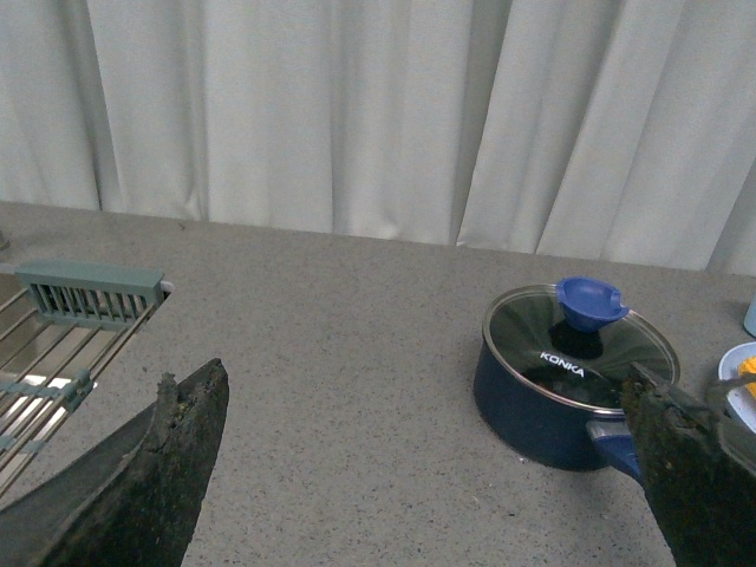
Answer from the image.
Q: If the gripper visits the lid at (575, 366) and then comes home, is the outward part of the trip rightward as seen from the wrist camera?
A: Yes
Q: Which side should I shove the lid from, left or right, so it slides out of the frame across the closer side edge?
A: Left
